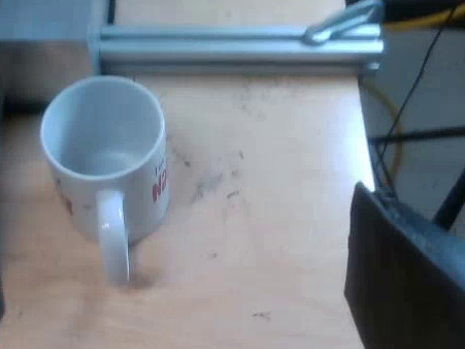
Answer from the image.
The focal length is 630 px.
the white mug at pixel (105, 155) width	73 mm.
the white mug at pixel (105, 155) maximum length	122 mm.
